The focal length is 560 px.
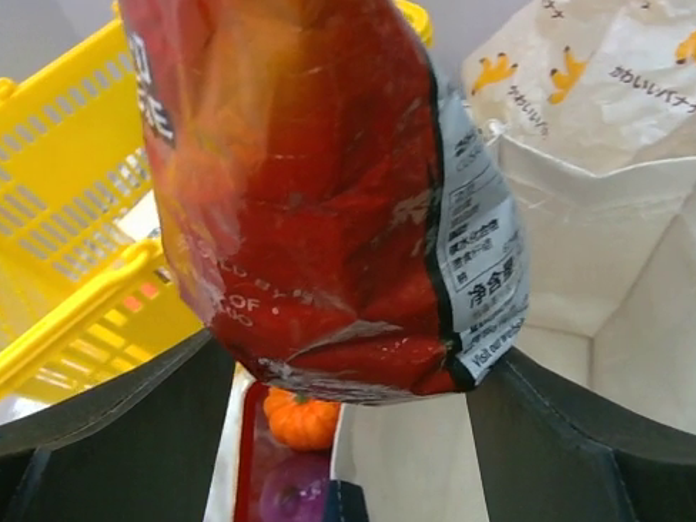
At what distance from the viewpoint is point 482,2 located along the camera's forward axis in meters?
0.675

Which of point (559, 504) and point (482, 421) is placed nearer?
point (559, 504)

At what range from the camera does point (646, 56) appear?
426 mm

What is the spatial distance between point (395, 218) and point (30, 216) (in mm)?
653

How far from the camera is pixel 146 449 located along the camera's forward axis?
10.5 cm

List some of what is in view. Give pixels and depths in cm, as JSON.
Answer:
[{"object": "packet", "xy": [317, 160], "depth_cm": 7.7}, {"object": "tote wall", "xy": [615, 275], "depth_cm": 42.1}, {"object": "purple onion", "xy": [284, 499], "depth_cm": 44.8}]

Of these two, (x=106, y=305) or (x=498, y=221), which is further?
(x=106, y=305)

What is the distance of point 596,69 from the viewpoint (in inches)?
18.08

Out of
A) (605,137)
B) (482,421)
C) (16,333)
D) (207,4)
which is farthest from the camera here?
(16,333)

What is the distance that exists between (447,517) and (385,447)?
0.479 ft

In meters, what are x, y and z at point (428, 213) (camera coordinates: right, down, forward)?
(0.013, -0.007, 0.086)

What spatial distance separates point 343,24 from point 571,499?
68 millimetres

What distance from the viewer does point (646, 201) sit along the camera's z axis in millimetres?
340

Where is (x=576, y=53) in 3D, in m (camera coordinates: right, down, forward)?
(0.204, -0.185, 0.491)

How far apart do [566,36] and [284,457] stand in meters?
0.470

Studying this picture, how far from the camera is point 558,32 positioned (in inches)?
20.33

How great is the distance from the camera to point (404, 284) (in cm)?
9.2

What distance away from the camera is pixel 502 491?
10.8 cm
